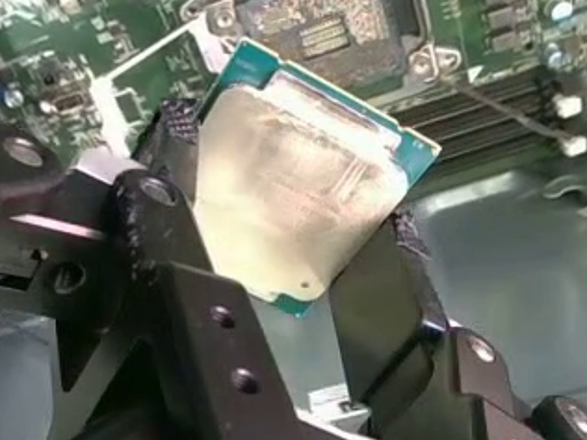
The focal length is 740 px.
Give the depth of the spot at (273, 255) relative to the camera. 15.4 cm
depth from camera for the spot at (487, 164) 34.5 cm
Which is farther out, the spot at (2, 134) or the spot at (534, 88)? The spot at (534, 88)
What's the depth to the spot at (340, 132)? 14.0 cm
How long would a straight line from the spot at (340, 132) to the spot at (534, 88) be? 20.8 cm
